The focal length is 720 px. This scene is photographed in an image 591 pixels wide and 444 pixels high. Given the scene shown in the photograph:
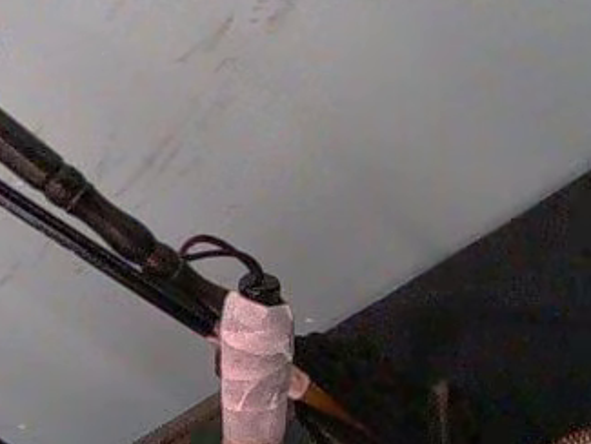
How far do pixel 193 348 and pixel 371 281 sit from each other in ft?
0.470

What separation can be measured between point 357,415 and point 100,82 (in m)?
0.228

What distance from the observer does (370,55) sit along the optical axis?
35.3cm

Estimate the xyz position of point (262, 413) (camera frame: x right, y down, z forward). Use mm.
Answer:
(-6, 36, 135)

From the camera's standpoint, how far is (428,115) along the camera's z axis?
0.370 metres

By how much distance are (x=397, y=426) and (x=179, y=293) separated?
0.337 feet

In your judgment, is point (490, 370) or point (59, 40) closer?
point (490, 370)

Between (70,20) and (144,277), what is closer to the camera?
(144,277)

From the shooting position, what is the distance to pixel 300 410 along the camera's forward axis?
24.2 centimetres

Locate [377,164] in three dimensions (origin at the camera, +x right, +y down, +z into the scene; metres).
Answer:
(0.043, -0.031, 0.391)

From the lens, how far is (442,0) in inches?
13.14

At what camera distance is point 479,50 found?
34.6 centimetres

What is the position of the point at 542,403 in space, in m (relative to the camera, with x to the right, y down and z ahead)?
(0.099, 0.073, 0.300)

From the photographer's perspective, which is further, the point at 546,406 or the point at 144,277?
the point at 546,406

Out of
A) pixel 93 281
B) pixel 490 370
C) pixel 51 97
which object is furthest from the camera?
pixel 93 281

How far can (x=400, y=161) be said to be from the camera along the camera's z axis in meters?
0.388

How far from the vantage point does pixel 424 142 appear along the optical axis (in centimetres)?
37.9

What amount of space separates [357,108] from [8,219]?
23.8 centimetres

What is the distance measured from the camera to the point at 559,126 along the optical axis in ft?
1.198

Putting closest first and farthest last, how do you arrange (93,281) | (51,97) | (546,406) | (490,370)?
(546,406) < (490,370) < (51,97) < (93,281)

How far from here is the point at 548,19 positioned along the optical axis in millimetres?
334

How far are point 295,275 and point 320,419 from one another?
20.5 cm

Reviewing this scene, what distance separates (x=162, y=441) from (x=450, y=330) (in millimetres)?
159
